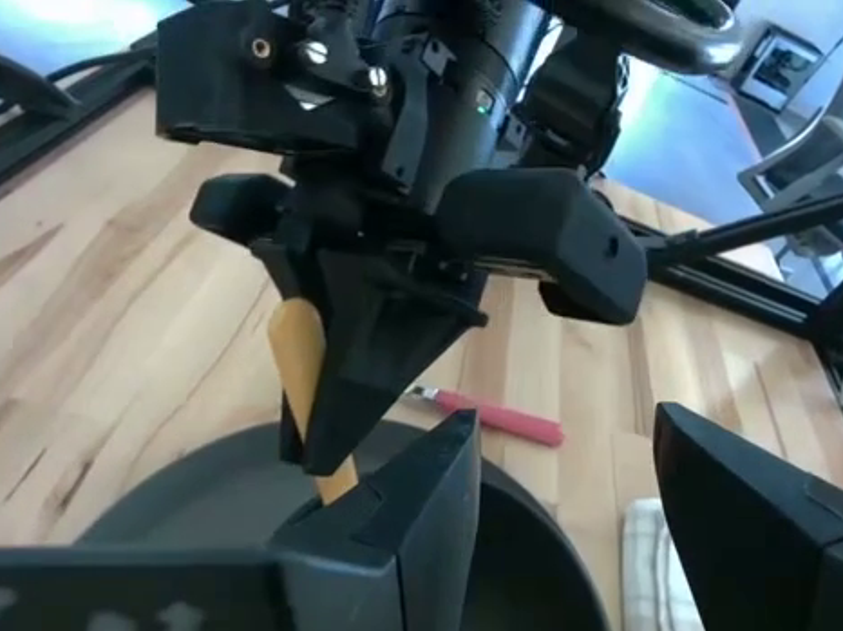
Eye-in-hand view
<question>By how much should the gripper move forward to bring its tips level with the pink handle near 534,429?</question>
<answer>26.7 cm forward.</answer>
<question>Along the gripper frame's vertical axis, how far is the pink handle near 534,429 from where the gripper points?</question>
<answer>15.1 cm down.</answer>
